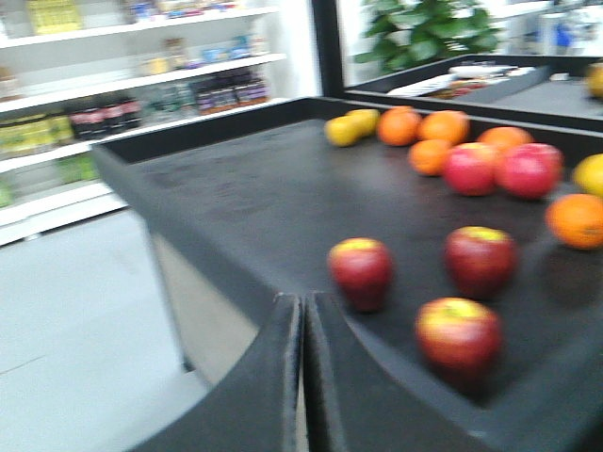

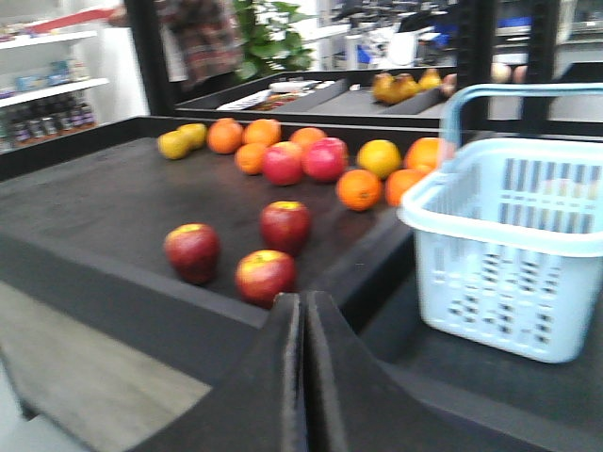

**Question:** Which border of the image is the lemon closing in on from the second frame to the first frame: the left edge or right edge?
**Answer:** Right edge.

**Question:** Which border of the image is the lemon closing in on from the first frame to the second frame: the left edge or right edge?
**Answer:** Left edge.

